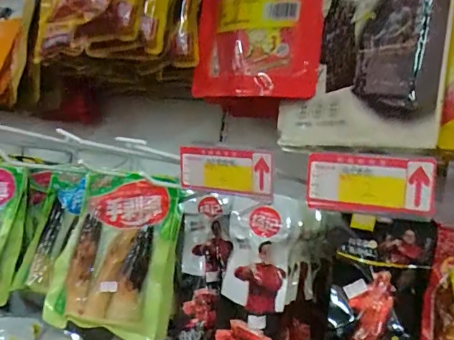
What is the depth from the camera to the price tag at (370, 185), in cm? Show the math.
Opposite edges: (306, 180), (435, 188)
Physical size parallel to the image plane ~ 9.5 cm
Size in pixels = sqrt((435 - 306)**2 + (188 - 180)**2) = 129 px
Focal length ~ 430 px
Depth = focal length * physical size / size in pixels = 430 * 9.5 / 129 = 31.7 cm
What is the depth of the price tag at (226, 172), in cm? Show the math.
Opposite edges: (180, 167), (272, 175)
Physical size parallel to the image plane ~ 8.1 cm
Size in pixels = sqrt((272 - 180)**2 + (175 - 167)**2) = 92 px
Depth = focal length * physical size / size in pixels = 430 * 8.1 / 92 = 37.9 cm
